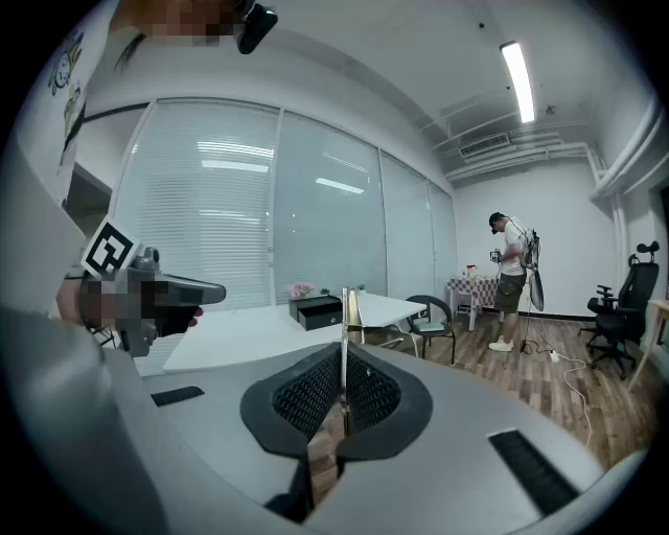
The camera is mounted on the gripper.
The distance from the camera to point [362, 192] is 1.4 m.
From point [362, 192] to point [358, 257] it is 0.6 m.
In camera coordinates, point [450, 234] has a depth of 2.7 m.
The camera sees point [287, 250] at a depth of 1.0 m.
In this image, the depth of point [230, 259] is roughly 0.8 m.
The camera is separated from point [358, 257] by 1.4 m.
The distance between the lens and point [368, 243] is 1.4 m.
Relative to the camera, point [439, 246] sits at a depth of 2.3 m.
